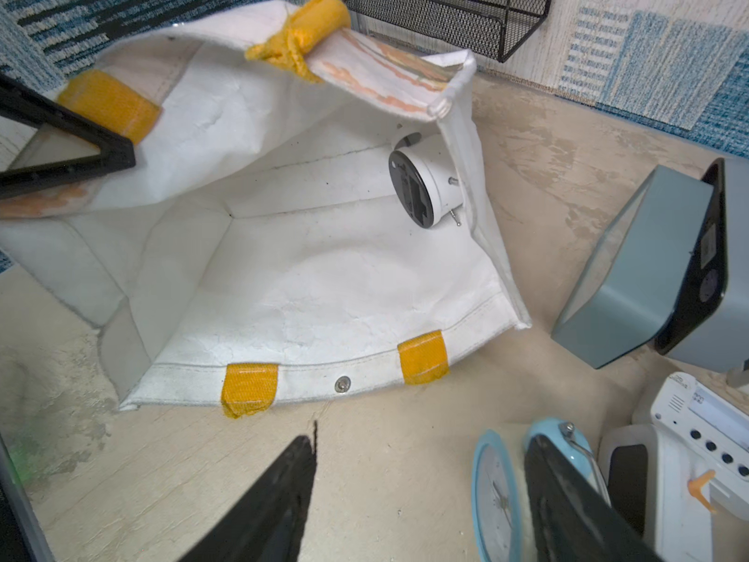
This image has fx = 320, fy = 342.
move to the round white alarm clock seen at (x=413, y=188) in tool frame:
Left 1.0 centimetres, up 2.2 centimetres, forward 25.5 centimetres
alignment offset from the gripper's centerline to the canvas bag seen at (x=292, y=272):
Left 13.5 centimetres, down 5.3 centimetres
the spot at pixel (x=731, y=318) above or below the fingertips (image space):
Above
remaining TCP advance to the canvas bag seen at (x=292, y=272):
23.0 centimetres
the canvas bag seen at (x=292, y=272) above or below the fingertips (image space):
Above
